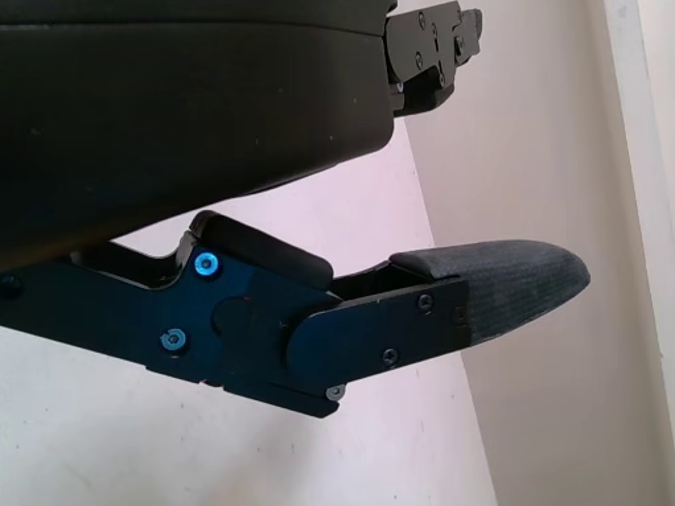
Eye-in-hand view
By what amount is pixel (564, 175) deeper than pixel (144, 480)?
298 mm

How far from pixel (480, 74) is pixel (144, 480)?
439 mm

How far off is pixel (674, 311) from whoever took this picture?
454 mm

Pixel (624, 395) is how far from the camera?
513 mm

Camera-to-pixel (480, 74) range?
484 mm

